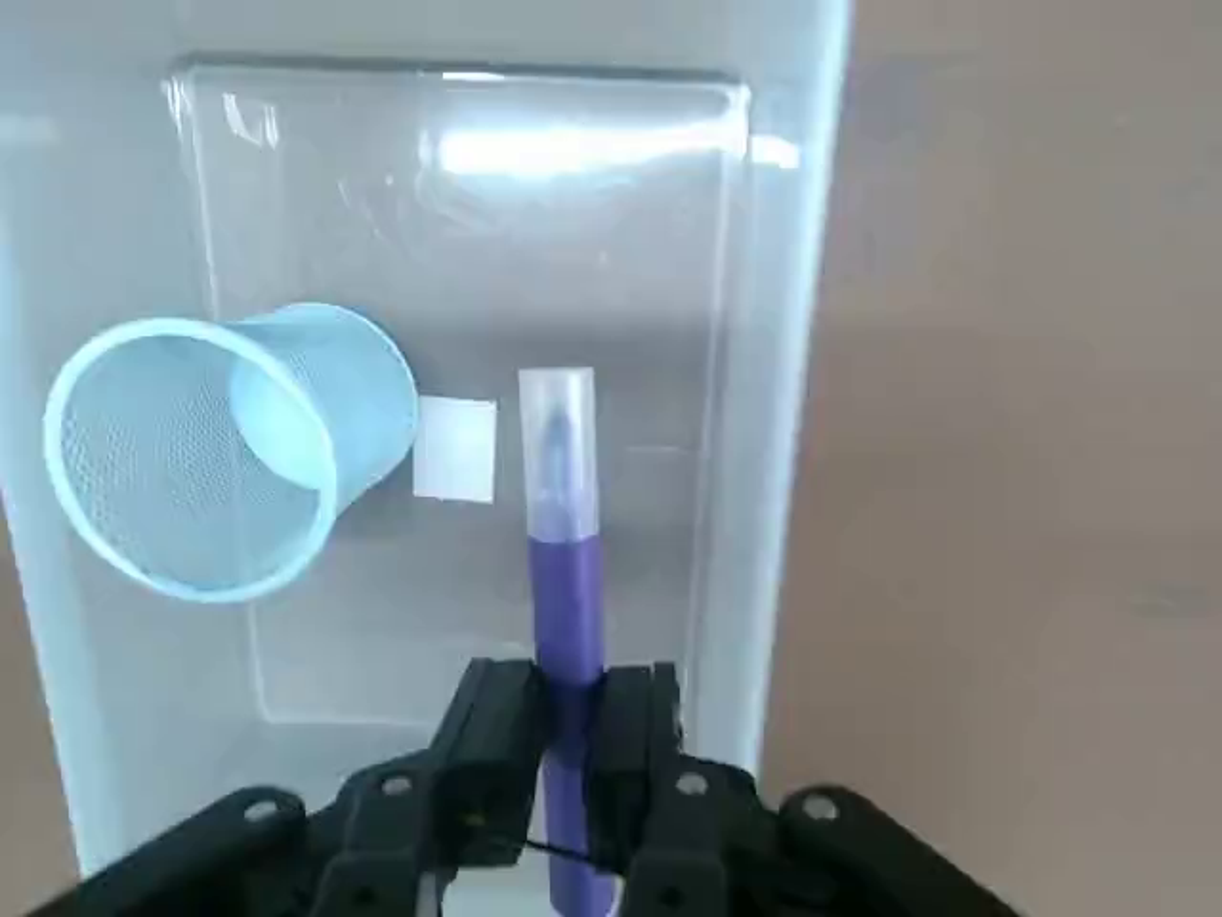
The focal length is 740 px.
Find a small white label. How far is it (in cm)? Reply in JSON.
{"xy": [453, 449], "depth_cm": 32.1}
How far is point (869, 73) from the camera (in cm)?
27.6
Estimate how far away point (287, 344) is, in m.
0.23
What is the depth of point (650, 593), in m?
0.34
